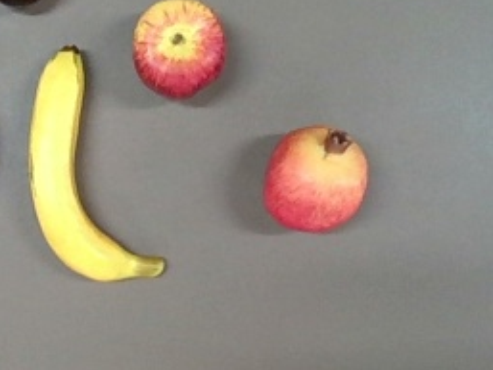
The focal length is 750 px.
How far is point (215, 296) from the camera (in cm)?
62.0
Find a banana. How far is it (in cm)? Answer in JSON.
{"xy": [66, 177], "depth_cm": 57.3}
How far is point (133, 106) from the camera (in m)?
0.599
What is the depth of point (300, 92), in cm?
59.3
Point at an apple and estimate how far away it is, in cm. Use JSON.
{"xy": [179, 48], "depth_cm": 52.9}
